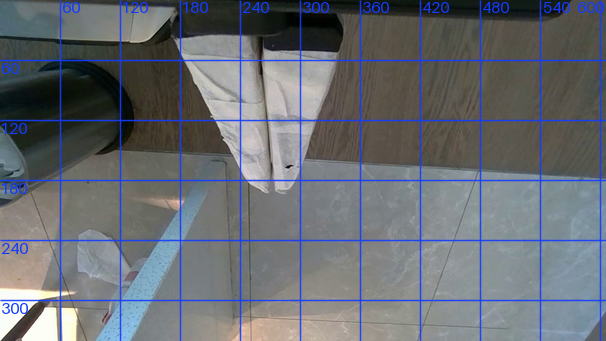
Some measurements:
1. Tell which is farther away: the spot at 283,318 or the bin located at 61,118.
the spot at 283,318
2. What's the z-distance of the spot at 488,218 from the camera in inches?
34.5 inches
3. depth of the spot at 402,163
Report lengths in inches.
31.6 inches
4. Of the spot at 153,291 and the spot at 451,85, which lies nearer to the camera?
the spot at 153,291
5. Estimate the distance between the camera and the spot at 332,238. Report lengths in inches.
36.1 inches
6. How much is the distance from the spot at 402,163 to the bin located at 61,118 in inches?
29.5 inches
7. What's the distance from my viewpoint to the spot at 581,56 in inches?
26.9 inches
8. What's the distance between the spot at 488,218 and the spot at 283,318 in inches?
29.1 inches
